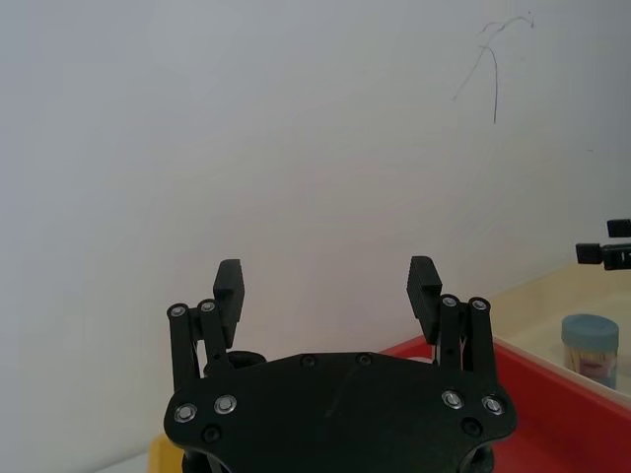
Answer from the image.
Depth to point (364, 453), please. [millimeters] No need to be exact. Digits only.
96
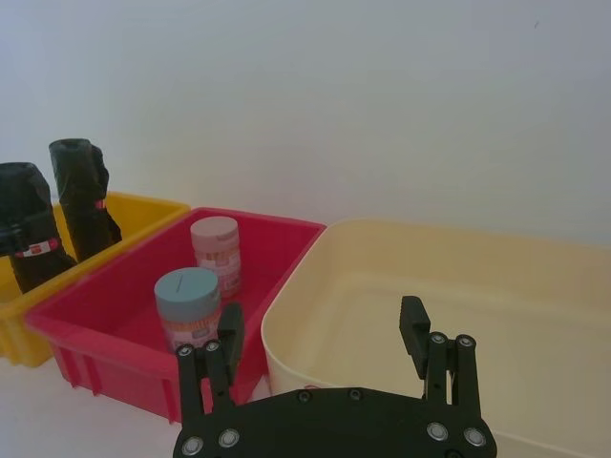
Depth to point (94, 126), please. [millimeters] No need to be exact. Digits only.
615
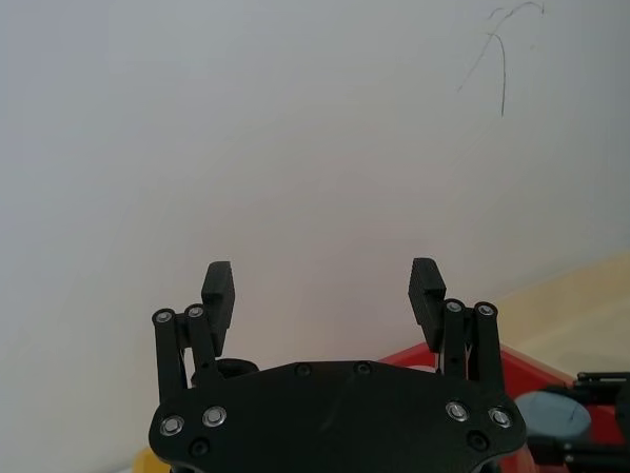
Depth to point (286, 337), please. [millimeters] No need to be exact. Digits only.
507
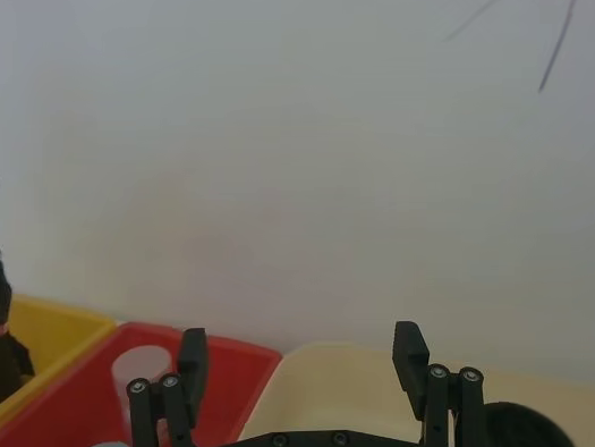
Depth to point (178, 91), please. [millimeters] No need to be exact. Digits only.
434
